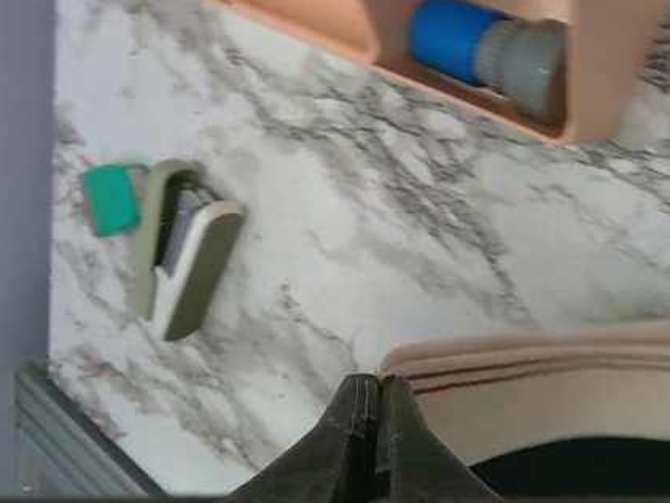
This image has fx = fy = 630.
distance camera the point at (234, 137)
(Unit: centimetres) 35.8 cm
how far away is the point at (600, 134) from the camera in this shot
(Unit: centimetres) 21.2 cm
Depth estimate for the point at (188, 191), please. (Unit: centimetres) 36.5 cm
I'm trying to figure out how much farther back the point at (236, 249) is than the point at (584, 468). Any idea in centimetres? 14.1 cm
